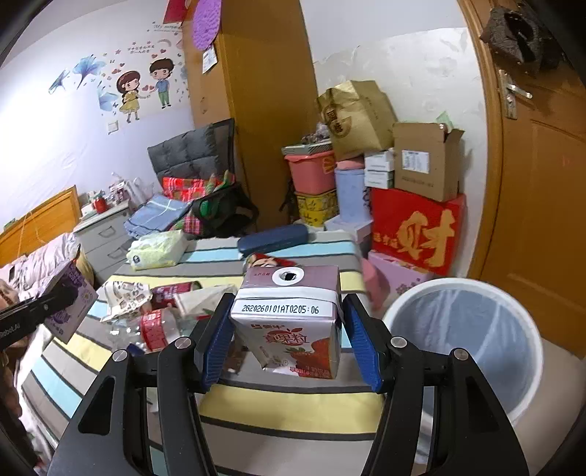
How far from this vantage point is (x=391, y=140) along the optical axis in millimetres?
743

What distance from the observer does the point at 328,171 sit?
3.386 feet

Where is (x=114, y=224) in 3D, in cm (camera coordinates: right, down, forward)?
(-96.1, -10.2, 98.4)

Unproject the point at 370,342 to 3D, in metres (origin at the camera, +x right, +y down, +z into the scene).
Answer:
(0.031, 0.037, 0.074)

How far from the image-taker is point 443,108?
0.60 metres

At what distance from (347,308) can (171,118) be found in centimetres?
181.5

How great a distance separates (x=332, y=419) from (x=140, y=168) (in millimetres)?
1719

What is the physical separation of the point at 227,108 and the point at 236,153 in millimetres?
224

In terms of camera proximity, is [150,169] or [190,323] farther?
[150,169]

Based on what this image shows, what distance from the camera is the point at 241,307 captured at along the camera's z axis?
98mm

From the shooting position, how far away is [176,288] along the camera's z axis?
29.3cm

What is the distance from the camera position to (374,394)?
166mm

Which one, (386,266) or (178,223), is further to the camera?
(386,266)

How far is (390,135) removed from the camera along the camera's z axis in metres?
0.74

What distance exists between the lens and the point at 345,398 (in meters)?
0.17

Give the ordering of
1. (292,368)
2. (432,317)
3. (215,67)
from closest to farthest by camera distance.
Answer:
(292,368), (432,317), (215,67)

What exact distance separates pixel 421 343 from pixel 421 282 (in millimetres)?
628

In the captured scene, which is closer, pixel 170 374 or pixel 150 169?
pixel 170 374

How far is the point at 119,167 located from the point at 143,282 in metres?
1.34

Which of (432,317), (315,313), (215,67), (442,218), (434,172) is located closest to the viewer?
(315,313)

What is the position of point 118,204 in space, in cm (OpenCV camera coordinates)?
(-101.3, -22.9, 106.1)

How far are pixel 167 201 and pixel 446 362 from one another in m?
1.09

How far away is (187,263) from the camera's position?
45.2 cm
